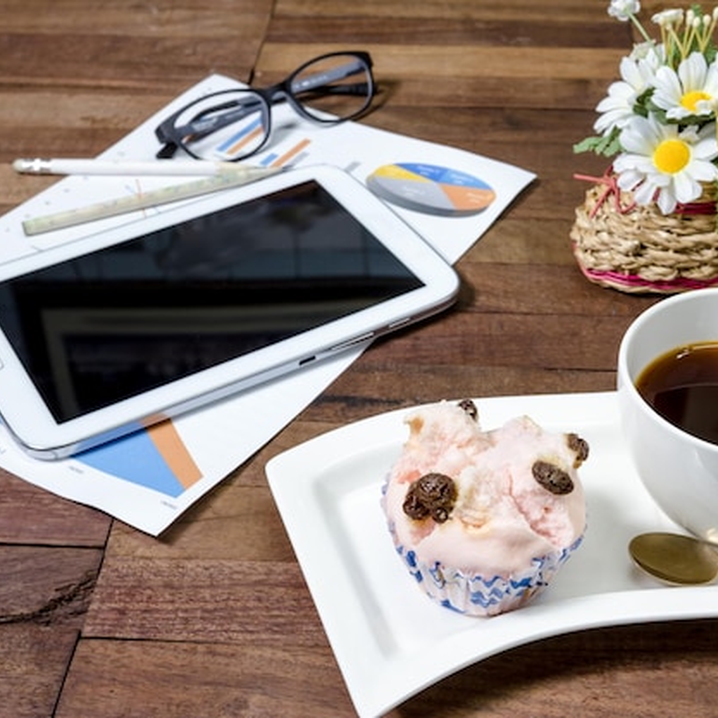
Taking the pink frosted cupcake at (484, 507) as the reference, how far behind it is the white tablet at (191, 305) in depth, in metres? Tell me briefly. About 0.133 metres further away.
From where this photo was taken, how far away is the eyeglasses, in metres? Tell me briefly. About 0.783 metres from the camera.
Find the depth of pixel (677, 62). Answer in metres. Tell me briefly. Looks like 0.615 metres.
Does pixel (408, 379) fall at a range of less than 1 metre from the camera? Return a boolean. True
